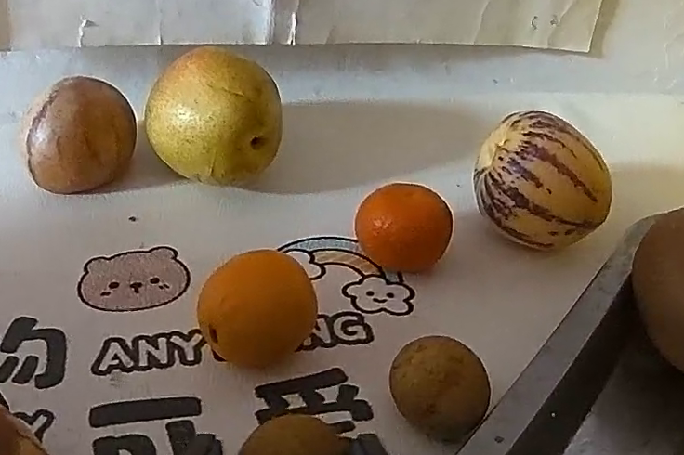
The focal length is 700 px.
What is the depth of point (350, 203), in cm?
27.4
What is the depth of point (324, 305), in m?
0.23
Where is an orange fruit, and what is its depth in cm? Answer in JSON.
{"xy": [259, 305], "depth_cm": 19.2}
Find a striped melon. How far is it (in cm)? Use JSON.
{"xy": [544, 188], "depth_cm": 22.5}
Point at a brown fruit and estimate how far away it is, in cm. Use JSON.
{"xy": [79, 133], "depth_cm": 25.7}
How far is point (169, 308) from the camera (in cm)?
22.6
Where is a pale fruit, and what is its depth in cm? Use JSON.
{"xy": [213, 112], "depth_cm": 24.5}
